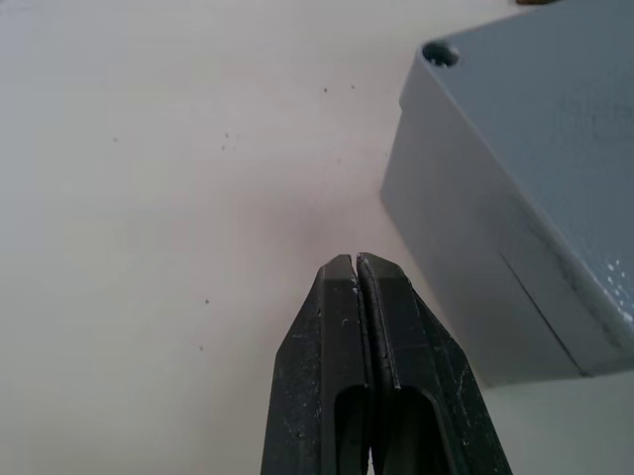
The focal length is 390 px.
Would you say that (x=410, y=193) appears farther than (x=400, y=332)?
Yes

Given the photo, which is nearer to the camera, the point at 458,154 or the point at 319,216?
the point at 458,154

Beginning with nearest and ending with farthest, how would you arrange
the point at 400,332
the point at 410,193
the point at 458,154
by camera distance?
the point at 400,332 < the point at 458,154 < the point at 410,193

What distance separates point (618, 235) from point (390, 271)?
0.04m

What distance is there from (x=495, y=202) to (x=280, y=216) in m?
0.07

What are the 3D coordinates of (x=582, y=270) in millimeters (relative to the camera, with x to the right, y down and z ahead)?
(44, 6, 65)

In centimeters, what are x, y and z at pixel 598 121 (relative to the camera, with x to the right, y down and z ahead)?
(5.8, -2.4, 8.0)

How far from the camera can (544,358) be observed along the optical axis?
8.1 centimetres

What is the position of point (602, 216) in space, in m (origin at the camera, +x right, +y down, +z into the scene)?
(0.051, -0.003, 0.069)

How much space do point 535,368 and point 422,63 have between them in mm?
71

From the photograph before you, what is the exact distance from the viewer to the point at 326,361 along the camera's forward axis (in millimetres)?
60

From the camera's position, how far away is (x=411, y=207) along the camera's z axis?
0.372 feet

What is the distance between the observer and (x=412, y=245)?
0.404ft

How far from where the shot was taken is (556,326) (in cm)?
7.4

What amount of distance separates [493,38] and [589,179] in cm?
4.0

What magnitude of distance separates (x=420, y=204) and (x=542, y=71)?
41mm

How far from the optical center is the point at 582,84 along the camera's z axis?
8.4 cm

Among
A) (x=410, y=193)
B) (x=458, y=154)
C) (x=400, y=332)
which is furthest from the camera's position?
(x=410, y=193)

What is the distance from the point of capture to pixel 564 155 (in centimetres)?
7.5

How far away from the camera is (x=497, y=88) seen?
3.25 inches

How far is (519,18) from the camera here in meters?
0.09
